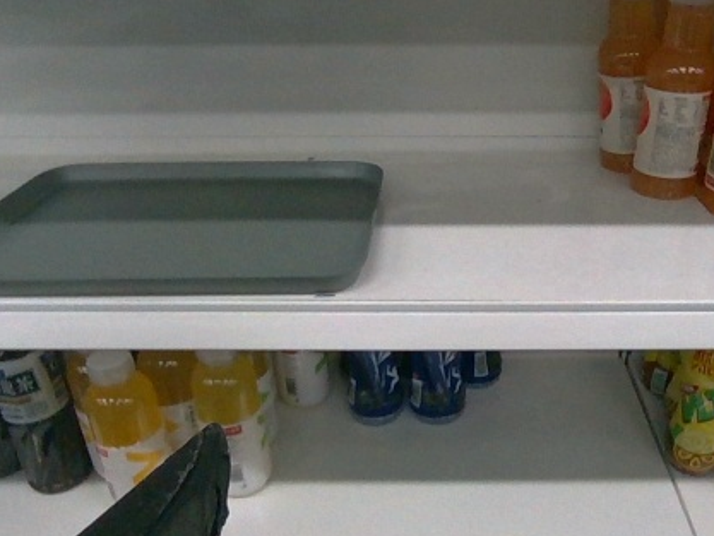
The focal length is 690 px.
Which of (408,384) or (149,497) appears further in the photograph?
(408,384)

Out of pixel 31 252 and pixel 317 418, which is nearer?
pixel 31 252

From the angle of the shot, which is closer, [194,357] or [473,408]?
[194,357]

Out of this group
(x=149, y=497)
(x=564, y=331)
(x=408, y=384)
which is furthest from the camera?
(x=408, y=384)

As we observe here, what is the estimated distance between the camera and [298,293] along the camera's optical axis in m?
0.515

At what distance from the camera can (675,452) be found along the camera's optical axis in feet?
2.332

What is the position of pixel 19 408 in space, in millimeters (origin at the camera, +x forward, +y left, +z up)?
(713, 328, -138)

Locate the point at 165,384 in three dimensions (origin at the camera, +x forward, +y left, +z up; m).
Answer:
(0.697, 0.186, -0.114)

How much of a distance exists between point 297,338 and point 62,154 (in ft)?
1.597

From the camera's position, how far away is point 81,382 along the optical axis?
716 millimetres

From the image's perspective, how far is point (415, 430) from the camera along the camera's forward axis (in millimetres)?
810

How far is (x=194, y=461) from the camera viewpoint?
3.61 inches

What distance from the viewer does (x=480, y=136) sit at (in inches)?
30.80

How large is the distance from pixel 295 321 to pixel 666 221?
0.353m

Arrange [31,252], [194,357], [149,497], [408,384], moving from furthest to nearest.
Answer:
[408,384]
[194,357]
[31,252]
[149,497]

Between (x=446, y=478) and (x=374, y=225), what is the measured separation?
316 millimetres

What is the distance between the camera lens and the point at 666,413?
0.766m

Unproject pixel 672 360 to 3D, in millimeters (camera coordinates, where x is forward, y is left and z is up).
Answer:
(791, -382, -112)

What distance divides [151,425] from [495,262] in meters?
0.370

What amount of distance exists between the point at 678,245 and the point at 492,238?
0.160 m

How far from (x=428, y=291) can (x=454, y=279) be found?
0.091 feet

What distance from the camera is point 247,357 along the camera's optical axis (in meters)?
0.693

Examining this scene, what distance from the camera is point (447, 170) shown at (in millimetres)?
739
